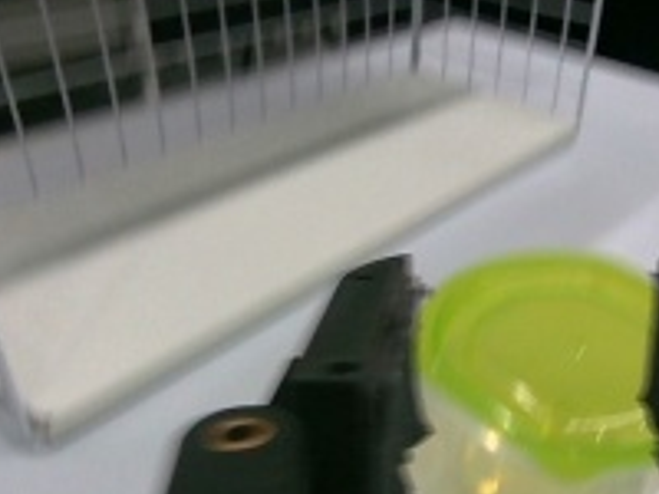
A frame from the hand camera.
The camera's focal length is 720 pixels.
Input: What distance separates the container at [545, 377] from the camera, in centimetres?
Output: 21.1cm.
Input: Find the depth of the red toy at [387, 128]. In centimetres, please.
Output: Not in view.
